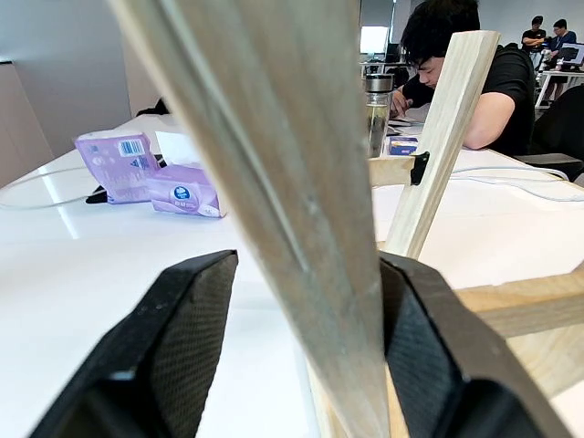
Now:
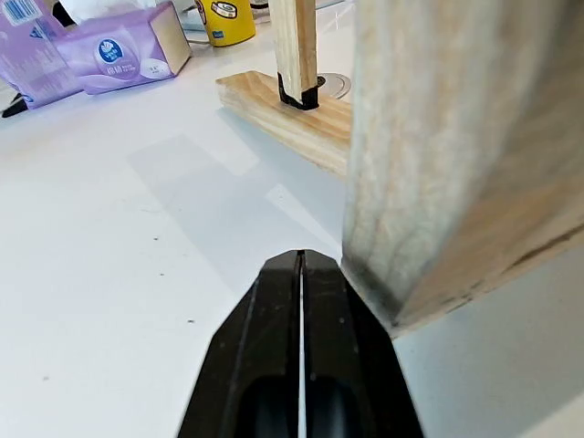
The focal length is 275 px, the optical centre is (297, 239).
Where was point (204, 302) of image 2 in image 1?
out of view
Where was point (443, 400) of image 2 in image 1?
out of view
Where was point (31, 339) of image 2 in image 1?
out of view
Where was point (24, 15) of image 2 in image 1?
[131, 152]
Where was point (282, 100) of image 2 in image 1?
hidden
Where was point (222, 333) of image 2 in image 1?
on the gripper
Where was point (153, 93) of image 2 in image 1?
[200, 231]
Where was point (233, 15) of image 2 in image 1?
hidden
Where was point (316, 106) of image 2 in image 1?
hidden
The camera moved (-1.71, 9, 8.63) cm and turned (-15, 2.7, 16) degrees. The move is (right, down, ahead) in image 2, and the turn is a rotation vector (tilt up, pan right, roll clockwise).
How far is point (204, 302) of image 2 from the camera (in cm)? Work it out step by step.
Same point in image 1: out of view, so can't triangulate
Depth by eye ~ 11.7 cm
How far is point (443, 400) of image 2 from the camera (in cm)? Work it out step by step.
Same point in image 1: out of view, so can't triangulate
Depth by eye ~ 8.0 cm
